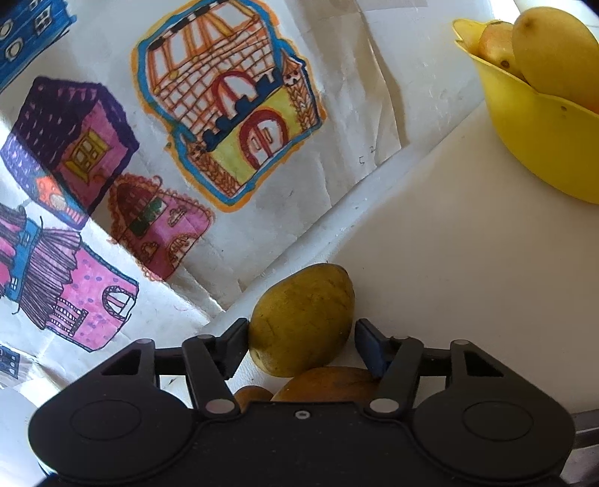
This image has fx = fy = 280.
Q: i need the depth for point (432, 137)
I need it in centimetres. Leave out the unit.
A: 21.0
Q: Need depth of point (333, 68) from the camera. I need it in centimetres. Leave out the unit.
A: 13.0
Q: closest to cam between point (106, 337) and point (463, 110)?
A: point (106, 337)
Q: In this photo, does point (314, 340) lie less than 30 centimetres from the point the shot was taken from? (yes/no)
A: yes
